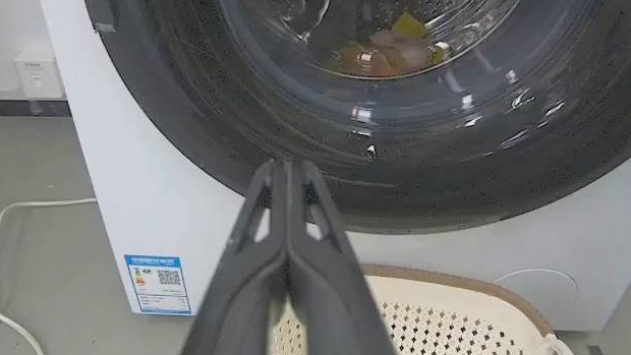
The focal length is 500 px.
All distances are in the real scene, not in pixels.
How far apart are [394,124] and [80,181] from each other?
70.2 centimetres

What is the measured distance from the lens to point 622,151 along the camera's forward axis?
1.425 feet

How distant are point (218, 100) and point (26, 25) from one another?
82.4 cm

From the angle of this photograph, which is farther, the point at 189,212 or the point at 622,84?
the point at 189,212

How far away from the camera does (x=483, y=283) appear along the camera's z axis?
1.827ft

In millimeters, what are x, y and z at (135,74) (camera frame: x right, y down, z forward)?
(-155, -88, 419)

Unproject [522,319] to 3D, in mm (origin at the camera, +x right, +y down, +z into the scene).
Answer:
(217, 149, 539)

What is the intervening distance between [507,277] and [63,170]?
83.1 centimetres

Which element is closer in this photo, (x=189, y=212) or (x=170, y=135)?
(x=170, y=135)

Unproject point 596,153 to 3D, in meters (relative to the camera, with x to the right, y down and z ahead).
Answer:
(0.245, -0.021, 0.440)

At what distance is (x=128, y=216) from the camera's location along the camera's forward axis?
561mm

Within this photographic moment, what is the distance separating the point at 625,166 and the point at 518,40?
0.172 meters

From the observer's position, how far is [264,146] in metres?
0.460

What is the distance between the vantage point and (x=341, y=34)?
1.518 ft

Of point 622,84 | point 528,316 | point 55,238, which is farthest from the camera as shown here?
point 55,238

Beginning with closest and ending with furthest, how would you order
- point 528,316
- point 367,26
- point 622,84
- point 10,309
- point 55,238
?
point 622,84 < point 367,26 < point 528,316 < point 10,309 < point 55,238

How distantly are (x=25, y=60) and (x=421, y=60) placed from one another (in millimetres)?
931

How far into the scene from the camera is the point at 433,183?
46.9 centimetres

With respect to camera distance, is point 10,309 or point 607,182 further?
point 10,309

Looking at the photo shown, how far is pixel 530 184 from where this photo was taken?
0.463m

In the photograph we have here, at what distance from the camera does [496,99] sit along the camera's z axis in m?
0.460

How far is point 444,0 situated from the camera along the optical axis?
1.440 feet

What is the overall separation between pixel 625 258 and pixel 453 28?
13.43 inches
